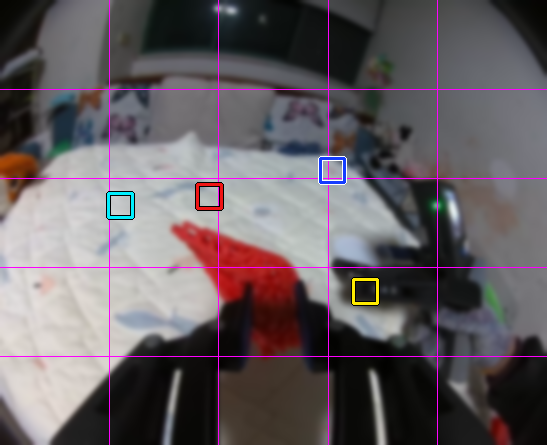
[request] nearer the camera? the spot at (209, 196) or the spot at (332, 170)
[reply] spot at (209, 196)
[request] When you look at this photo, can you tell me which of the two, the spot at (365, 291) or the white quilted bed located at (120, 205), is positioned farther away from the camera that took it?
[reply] white quilted bed located at (120, 205)
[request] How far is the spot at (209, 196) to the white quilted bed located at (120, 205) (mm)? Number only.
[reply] 131
